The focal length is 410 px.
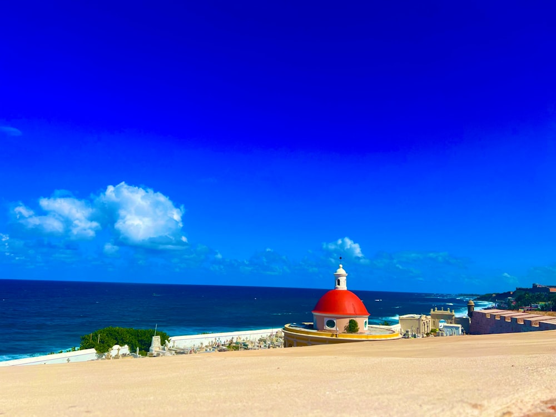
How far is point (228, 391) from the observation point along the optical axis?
20.3ft

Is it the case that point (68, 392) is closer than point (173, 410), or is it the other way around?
point (173, 410)

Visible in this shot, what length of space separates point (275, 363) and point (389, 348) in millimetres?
4145

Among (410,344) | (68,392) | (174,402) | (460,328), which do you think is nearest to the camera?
(174,402)

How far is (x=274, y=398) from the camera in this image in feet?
18.2

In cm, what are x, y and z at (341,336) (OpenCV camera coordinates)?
(367, 746, 2383)

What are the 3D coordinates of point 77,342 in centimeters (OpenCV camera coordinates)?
(-2646, 1772, 5406)

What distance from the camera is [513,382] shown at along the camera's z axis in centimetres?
569

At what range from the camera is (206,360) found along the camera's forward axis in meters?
11.2

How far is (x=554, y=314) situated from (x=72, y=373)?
30664 millimetres

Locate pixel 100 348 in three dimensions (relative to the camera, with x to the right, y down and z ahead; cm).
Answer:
(-1616, 1276, 3738)

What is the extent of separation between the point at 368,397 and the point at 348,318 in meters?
20.1

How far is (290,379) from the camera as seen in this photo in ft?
22.7

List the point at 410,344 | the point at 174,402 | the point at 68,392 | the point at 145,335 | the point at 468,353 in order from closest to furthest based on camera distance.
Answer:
the point at 174,402 → the point at 68,392 → the point at 468,353 → the point at 410,344 → the point at 145,335

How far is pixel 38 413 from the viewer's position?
5.45 meters

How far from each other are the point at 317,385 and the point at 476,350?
5.84 metres

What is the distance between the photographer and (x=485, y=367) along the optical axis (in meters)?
7.11

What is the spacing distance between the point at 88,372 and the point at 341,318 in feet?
57.2

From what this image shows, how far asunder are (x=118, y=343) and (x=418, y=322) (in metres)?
30.3

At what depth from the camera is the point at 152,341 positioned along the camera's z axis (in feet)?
122

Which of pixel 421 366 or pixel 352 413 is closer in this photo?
pixel 352 413

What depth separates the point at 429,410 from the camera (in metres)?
4.72

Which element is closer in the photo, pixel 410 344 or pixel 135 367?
pixel 135 367
